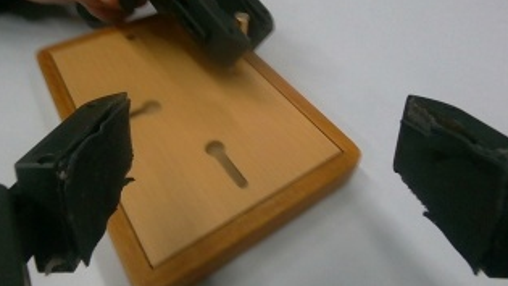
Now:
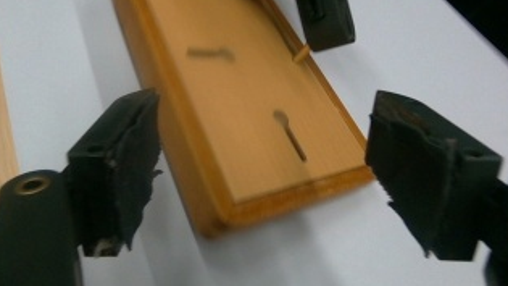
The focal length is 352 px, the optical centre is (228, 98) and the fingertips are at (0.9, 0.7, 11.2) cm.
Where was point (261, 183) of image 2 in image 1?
[186, 233]
